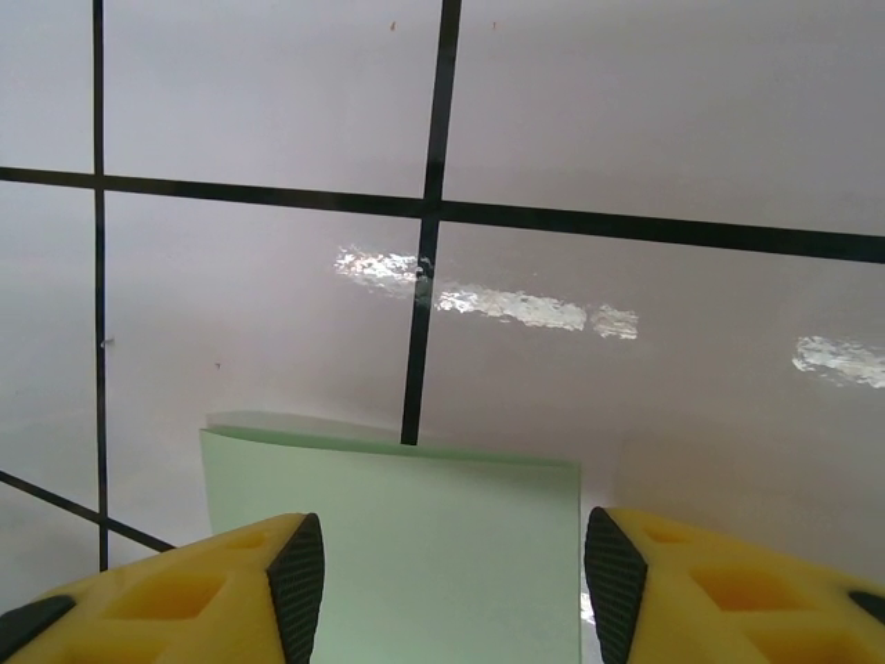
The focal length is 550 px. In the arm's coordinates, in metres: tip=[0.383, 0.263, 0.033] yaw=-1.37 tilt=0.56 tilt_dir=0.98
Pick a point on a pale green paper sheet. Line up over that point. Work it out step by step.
Pale green paper sheet: at (452, 547)
Where the gripper would land: (492, 499)
Gap right in the image ≈ -0.009 m
Gap up in the image ≈ -0.011 m
Image right, in the arm's axes = (cos(yaw), sin(yaw)) = (cos(-1.37), sin(-1.37)) = (0.199, -0.980)
Image up, in the arm's axes = (-sin(yaw), cos(yaw)) = (0.980, 0.199)
Move = gap right × image right + gap up × image up = -0.009 × (0.199, -0.980) + (-0.011) × (0.980, 0.199) = (-0.013, 0.007) m
New position = tip + move = (0.383, 0.263) + (-0.013, 0.007) = (0.370, 0.270) m
Distance to move = √((-0.013)² + 0.007²) = 0.015 m
Lined up already (within 0.02 m)? 0.015 < 0.02, so yes
